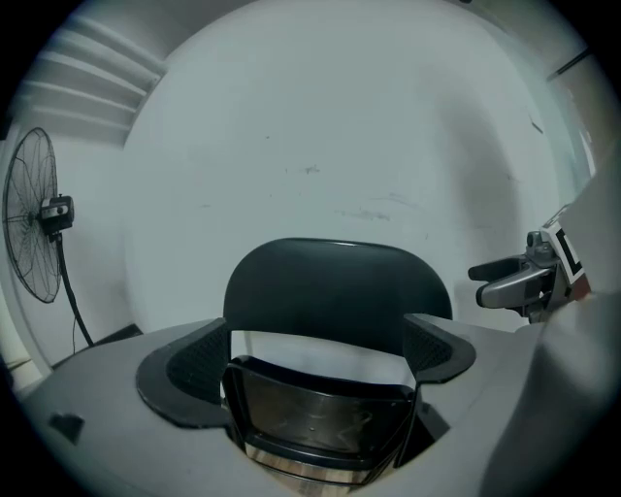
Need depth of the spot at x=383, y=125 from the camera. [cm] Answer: About 21.8 centimetres.
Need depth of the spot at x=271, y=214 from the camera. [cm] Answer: About 28.5 centimetres.
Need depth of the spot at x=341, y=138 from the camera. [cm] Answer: About 23.9 centimetres.
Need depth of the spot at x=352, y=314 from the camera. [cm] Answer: About 22.7 centimetres.
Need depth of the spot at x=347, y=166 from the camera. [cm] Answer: About 24.4 centimetres.
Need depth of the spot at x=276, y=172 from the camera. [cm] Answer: About 27.3 centimetres.
